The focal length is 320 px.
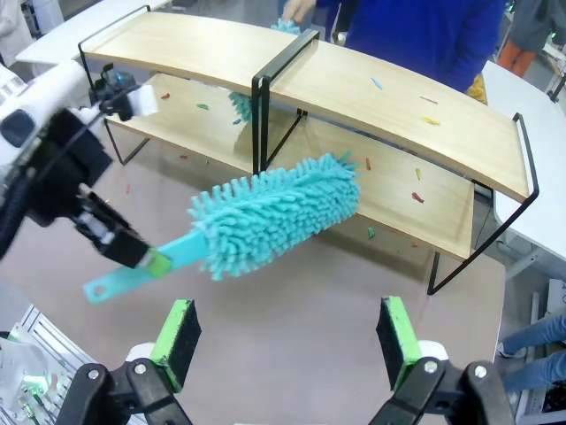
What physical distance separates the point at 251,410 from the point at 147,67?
2.013ft

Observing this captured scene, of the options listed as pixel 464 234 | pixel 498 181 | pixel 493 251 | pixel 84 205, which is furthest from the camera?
pixel 493 251

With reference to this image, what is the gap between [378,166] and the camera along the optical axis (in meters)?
0.596

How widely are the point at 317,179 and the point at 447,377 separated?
0.360 metres

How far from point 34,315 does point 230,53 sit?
67.1 cm

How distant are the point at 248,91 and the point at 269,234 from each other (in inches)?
7.96

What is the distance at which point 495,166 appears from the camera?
37.2 cm

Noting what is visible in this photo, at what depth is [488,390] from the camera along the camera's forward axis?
0.070 m

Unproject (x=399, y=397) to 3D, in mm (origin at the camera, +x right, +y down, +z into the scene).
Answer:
(32, 50, 76)

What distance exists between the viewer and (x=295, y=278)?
637 mm

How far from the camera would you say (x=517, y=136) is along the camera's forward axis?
1.390ft

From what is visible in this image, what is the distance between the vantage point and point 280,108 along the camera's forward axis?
68.7 cm

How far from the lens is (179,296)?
598mm

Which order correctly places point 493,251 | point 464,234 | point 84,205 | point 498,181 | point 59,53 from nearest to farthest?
point 84,205, point 498,181, point 464,234, point 59,53, point 493,251

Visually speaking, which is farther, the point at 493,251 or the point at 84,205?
the point at 493,251

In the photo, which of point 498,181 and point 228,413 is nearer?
point 498,181

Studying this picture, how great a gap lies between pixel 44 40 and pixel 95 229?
1.874m

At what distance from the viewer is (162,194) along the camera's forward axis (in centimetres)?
72.4

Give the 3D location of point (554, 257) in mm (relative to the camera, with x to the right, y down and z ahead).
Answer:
(1918, 269, 1672)

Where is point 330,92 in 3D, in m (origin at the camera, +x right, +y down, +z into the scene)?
(0.065, -0.175, 0.418)

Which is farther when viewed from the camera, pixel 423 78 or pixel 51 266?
pixel 51 266

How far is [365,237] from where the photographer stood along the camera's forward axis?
2.290 ft

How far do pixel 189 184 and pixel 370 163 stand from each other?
1.380 feet
